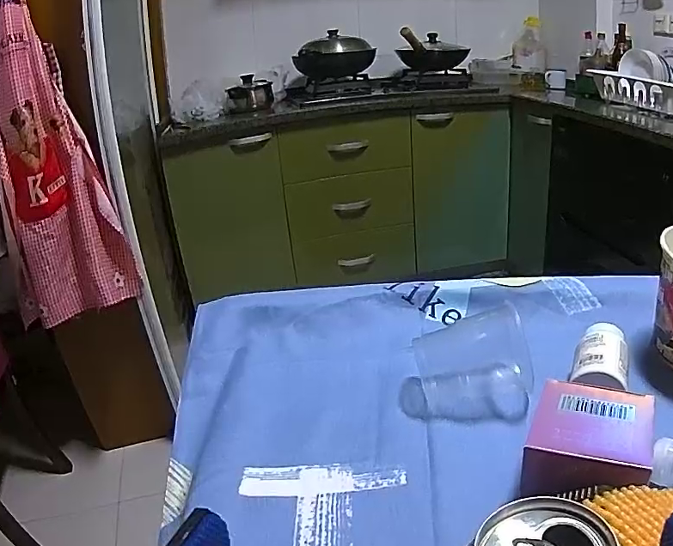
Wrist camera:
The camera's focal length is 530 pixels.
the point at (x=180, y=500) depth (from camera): 361 millimeters
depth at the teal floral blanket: teal floral blanket not found
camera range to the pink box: 279 millimeters
